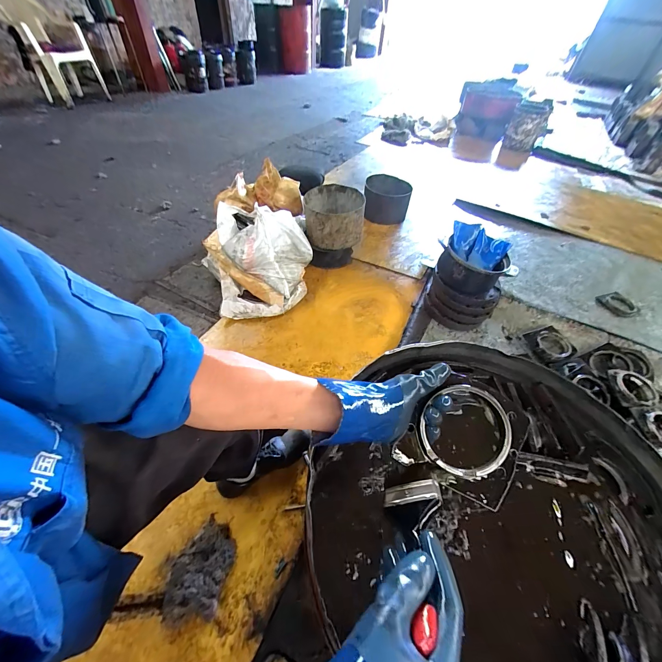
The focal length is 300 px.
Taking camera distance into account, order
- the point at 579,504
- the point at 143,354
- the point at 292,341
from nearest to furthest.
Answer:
1. the point at 143,354
2. the point at 579,504
3. the point at 292,341

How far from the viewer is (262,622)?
0.63 metres

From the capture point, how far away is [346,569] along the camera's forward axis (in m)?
0.42

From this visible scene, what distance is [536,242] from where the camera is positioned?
66.07 inches

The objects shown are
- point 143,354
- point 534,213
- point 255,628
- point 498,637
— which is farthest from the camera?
point 534,213

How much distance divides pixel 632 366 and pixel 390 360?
1.00 metres

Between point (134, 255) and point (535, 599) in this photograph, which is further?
point (134, 255)

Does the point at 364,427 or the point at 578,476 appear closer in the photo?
the point at 364,427

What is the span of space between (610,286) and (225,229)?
1767 mm

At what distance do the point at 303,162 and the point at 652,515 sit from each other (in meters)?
2.62

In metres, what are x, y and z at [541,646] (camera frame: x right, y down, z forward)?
(0.263, 0.395, 0.372)

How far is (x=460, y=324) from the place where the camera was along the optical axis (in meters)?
1.17

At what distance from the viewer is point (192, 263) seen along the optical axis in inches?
54.34

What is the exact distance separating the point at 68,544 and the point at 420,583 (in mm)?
291

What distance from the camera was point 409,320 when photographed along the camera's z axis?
1.25 m

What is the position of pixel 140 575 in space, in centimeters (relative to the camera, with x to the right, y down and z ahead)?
(-42.5, 54.7, 66.1)

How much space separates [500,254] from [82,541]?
1282mm

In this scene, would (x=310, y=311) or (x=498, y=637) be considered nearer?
(x=498, y=637)

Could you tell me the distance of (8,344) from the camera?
197 millimetres

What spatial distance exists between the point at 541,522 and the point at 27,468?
25.18 inches

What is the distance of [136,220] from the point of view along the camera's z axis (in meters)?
1.54

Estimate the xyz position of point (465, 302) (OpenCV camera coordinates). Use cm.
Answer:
(50.4, -10.7, 110.9)

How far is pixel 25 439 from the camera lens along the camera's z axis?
0.699 ft
